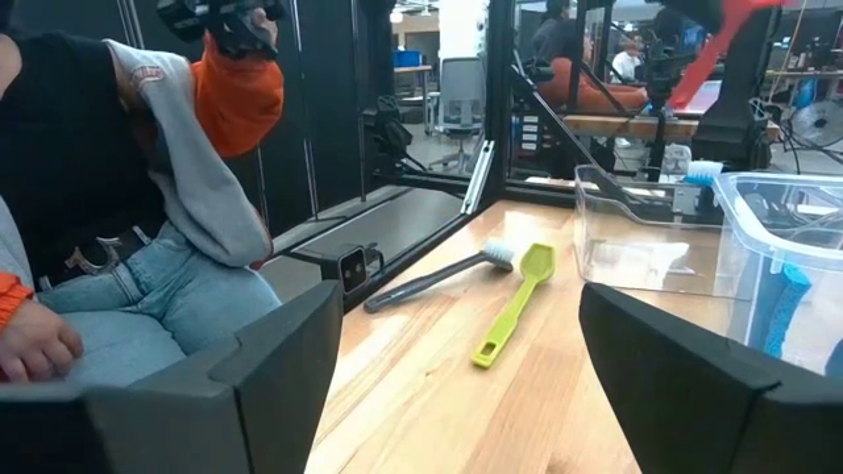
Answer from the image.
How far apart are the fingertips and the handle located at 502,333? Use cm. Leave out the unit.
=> 30.5
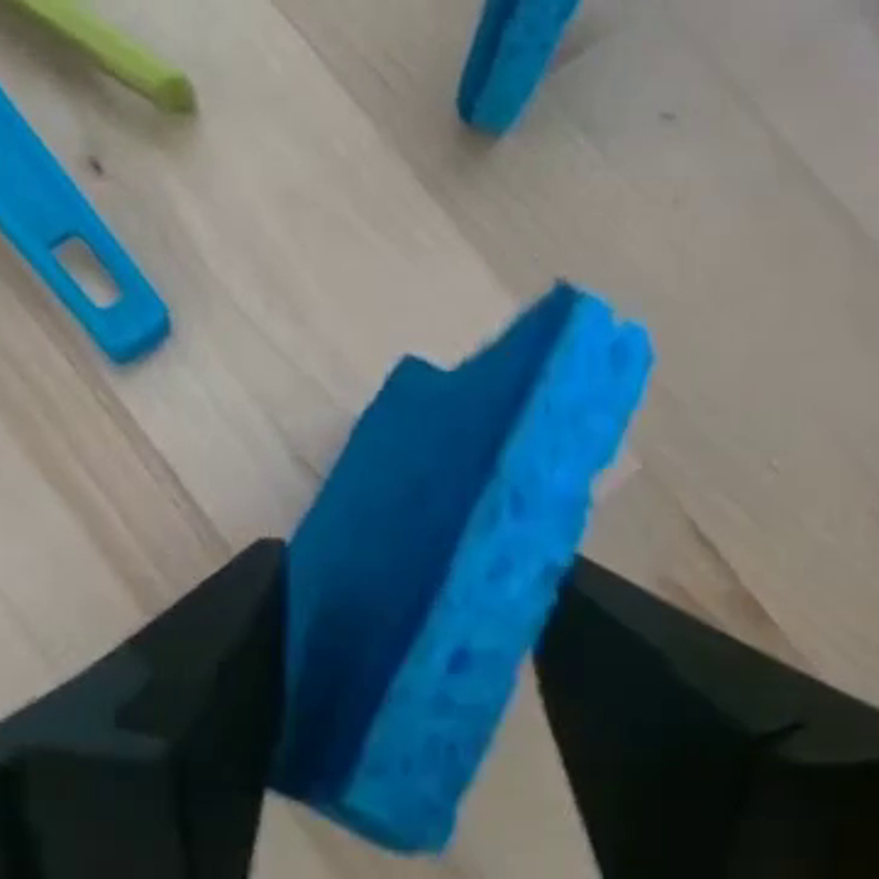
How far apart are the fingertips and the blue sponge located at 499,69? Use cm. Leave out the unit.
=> 12.7
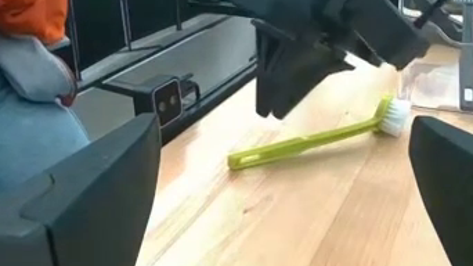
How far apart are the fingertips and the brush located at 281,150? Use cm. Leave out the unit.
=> 32.2
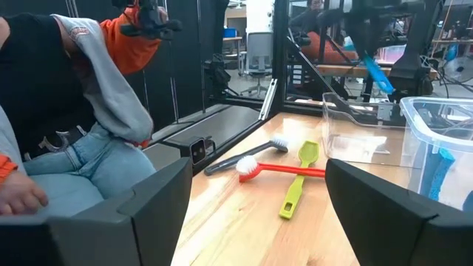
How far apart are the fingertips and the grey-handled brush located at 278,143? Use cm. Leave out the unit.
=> 42.5
